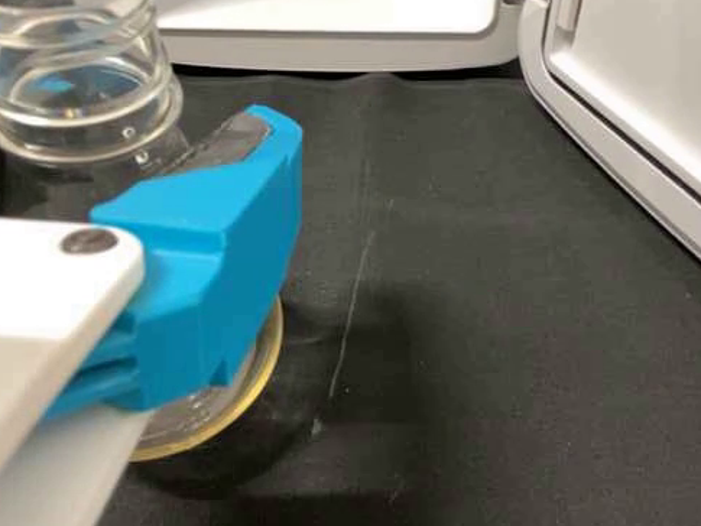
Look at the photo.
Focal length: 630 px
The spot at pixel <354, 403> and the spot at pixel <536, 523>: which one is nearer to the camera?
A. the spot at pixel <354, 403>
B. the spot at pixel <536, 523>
B.
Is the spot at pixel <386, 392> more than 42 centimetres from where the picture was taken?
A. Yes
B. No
B.
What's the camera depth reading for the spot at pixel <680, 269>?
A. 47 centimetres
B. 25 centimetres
B.
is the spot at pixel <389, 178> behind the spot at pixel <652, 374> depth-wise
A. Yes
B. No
A.
